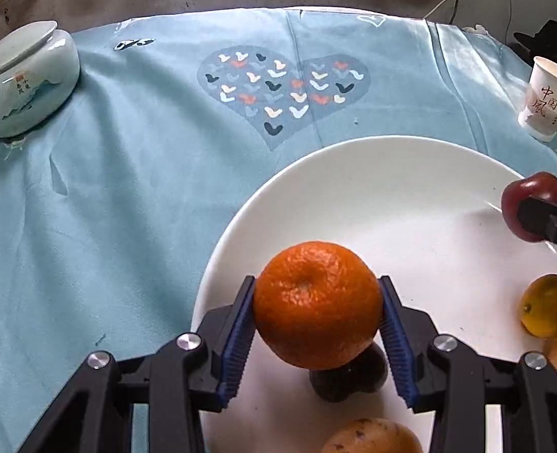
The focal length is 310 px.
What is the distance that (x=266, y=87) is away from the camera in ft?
0.877

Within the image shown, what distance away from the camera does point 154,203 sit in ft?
0.609

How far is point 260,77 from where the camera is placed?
27.5 cm

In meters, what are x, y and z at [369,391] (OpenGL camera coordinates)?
(0.036, -0.071, -0.115)

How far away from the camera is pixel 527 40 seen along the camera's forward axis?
700 mm

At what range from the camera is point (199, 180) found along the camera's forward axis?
203 millimetres

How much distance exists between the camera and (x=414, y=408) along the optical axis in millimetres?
61

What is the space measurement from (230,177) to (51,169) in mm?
155

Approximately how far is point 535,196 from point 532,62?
45.20 inches

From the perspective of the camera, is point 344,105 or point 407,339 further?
point 344,105

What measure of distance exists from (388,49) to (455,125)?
149mm

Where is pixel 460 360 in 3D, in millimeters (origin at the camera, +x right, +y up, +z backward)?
(44, -35, -64)

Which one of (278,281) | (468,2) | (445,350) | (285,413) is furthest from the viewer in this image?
(468,2)

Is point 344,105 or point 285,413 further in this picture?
point 344,105

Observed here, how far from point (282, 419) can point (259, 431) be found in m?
0.013

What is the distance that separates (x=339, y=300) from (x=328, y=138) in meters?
0.169

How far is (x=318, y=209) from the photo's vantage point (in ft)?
0.563

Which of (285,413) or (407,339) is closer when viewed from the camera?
(407,339)

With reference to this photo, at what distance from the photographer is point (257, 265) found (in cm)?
14.8

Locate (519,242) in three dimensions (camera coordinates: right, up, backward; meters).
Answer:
(0.167, -0.015, -0.172)

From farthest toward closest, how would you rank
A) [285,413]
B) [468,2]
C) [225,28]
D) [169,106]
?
[468,2] > [225,28] > [169,106] > [285,413]

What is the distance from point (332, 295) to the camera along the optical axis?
0.304 ft

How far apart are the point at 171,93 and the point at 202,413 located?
25.1 centimetres
